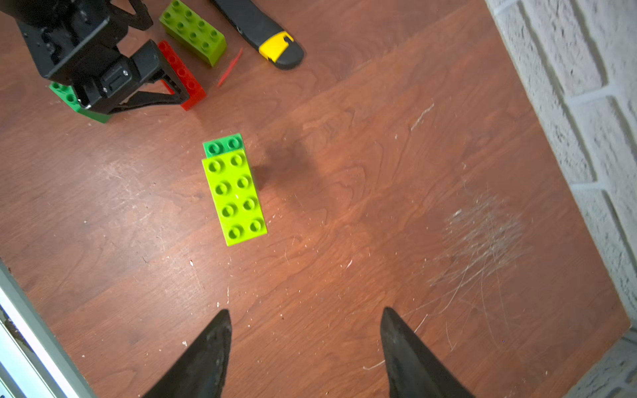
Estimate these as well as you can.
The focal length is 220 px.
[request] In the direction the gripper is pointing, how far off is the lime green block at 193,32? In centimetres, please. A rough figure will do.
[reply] ~23 cm
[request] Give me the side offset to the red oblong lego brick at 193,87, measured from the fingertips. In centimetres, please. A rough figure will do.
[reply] left by 13 cm
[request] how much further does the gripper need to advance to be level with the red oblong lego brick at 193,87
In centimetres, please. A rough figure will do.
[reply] ~21 cm
